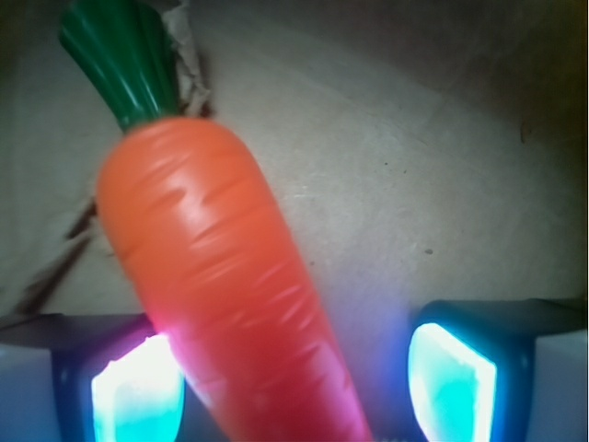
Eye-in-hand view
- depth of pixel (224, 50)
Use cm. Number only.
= 8.7
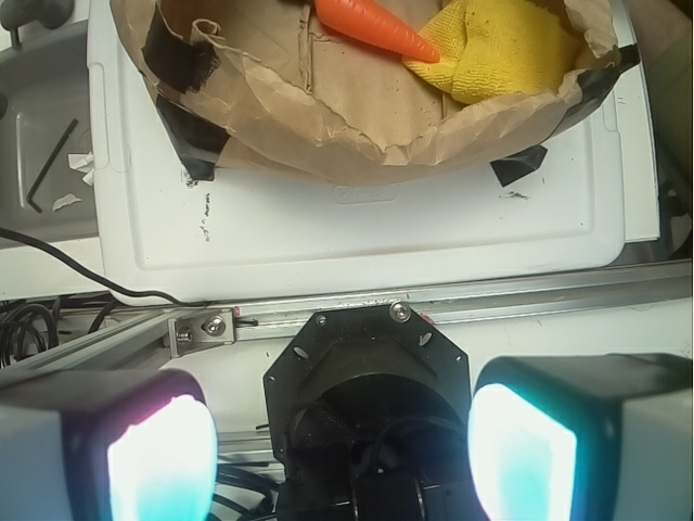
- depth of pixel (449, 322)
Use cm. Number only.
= 29.0
